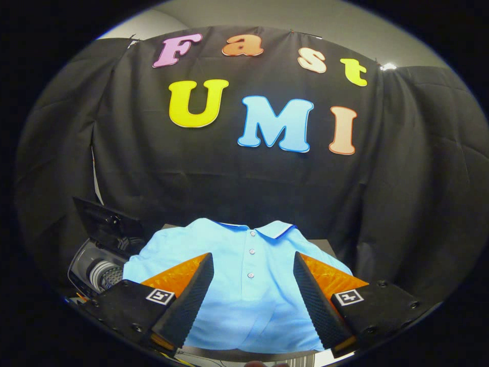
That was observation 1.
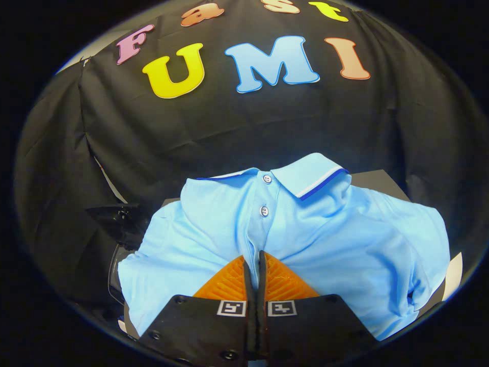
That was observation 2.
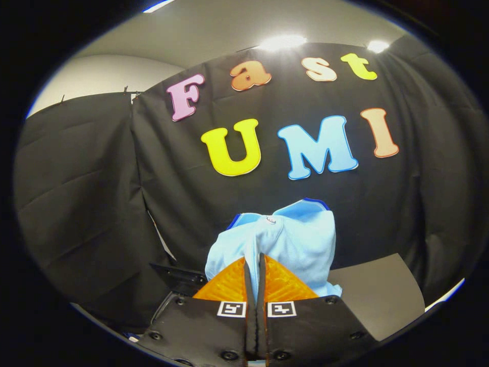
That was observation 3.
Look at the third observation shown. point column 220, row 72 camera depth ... 784 mm
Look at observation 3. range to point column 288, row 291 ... 78 mm
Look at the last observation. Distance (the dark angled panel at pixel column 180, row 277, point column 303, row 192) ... 704 mm
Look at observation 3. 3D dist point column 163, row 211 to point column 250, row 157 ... 633 mm
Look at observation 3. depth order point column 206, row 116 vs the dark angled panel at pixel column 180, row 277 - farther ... point column 206, row 116
